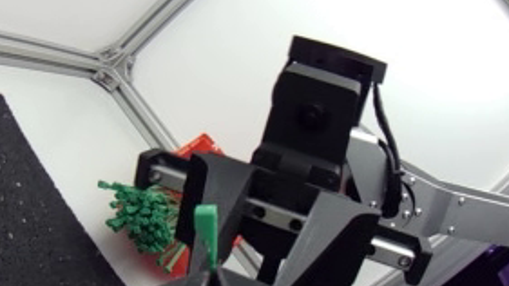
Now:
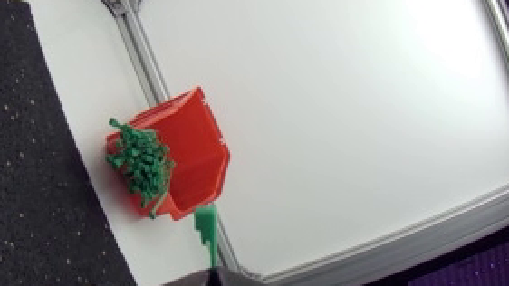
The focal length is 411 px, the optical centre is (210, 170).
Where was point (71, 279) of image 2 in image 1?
out of view
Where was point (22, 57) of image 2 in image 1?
[2, 144]
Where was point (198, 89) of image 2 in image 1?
[204, 136]
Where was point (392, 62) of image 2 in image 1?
[392, 45]
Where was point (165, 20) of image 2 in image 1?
[159, 81]
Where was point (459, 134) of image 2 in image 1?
[487, 94]
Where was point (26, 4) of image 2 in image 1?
out of view
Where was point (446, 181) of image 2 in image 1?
[492, 148]
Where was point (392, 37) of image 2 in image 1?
[383, 19]
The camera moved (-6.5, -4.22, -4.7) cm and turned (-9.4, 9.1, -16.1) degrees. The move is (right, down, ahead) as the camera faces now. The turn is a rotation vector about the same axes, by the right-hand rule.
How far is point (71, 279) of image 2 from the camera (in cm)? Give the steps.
In image 1: out of view, so can't triangulate
Depth ≈ 38.4 cm
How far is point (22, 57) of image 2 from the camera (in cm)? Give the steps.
In image 1: (2, 144)
Lens distortion: too large to triangulate
Depth ≈ 42.9 cm
